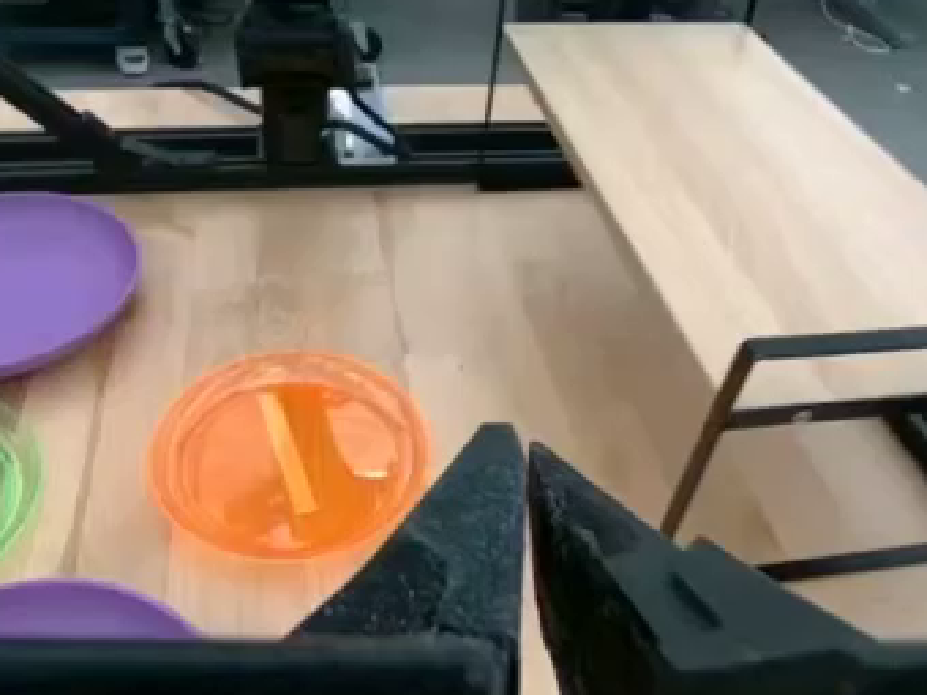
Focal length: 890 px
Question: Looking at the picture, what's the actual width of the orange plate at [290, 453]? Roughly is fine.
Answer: The breadth of the orange plate at [290, 453] is about 0.15 m.

